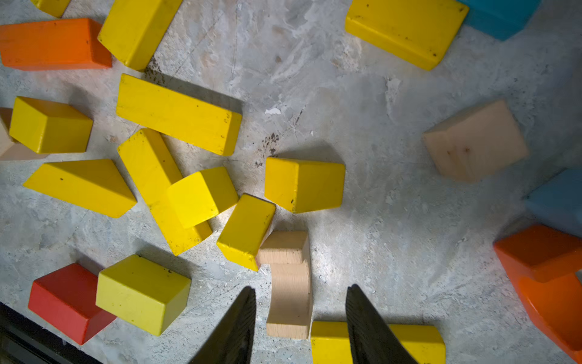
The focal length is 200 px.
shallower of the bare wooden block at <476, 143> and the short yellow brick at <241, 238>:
bare wooden block
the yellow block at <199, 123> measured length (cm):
9
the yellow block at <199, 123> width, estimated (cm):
3
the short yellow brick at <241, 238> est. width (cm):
3
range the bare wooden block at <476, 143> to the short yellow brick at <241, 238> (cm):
15
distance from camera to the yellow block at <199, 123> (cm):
14
